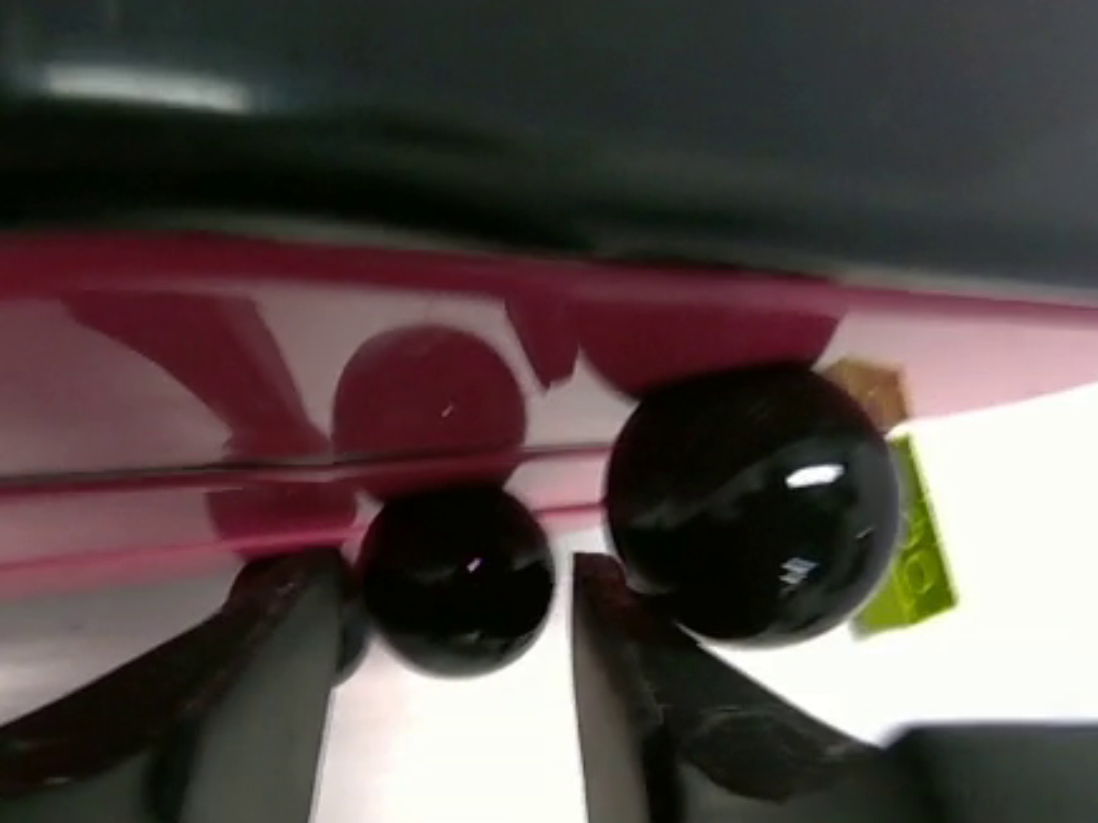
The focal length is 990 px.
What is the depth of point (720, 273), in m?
0.070
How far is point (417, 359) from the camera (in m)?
0.077
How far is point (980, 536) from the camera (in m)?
0.407
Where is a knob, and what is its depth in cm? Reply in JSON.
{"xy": [753, 503], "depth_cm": 9.3}
